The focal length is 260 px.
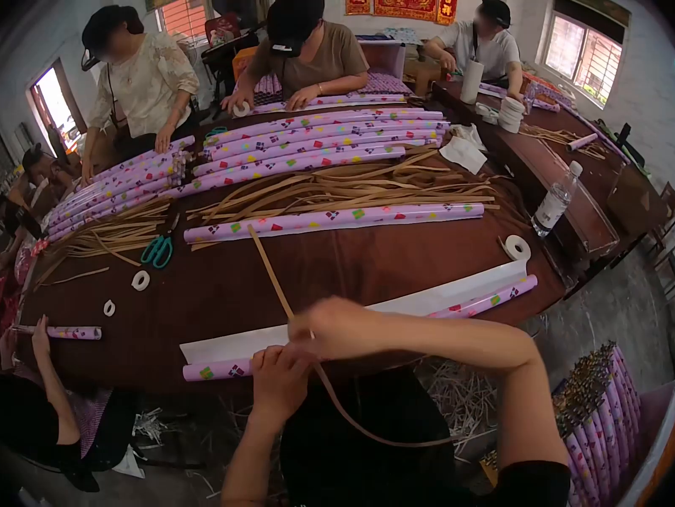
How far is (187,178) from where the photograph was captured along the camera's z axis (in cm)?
70.4

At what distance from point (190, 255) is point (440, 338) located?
0.52 m

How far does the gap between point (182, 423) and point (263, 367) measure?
86.9 centimetres

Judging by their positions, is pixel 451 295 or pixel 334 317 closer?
pixel 334 317

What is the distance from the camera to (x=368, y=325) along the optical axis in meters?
0.28

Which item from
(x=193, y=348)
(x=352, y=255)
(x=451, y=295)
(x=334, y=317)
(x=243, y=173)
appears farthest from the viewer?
(x=243, y=173)

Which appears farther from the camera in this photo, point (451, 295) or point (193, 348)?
point (451, 295)

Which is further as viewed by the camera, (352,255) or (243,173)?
(243,173)

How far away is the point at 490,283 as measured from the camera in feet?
1.45

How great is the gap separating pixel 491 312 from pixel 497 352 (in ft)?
0.63

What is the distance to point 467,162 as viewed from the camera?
0.67 m

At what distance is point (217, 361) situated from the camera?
1.200ft

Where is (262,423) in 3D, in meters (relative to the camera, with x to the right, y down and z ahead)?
(-0.107, 0.245, 0.305)

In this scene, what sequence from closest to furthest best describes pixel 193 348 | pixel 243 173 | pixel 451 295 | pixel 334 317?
1. pixel 334 317
2. pixel 193 348
3. pixel 451 295
4. pixel 243 173

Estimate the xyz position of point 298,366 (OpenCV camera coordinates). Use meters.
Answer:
(-0.057, 0.165, 0.350)

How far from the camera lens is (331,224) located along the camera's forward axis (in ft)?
1.76

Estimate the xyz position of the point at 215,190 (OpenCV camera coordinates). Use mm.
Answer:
(-321, -166, 616)

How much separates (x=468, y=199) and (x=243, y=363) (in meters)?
0.59

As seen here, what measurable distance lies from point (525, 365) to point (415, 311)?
20.9 cm

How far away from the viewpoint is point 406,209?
545mm

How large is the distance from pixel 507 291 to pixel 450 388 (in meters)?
0.81

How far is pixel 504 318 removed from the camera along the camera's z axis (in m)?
0.41

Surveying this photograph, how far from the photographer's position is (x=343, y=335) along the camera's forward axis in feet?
0.90
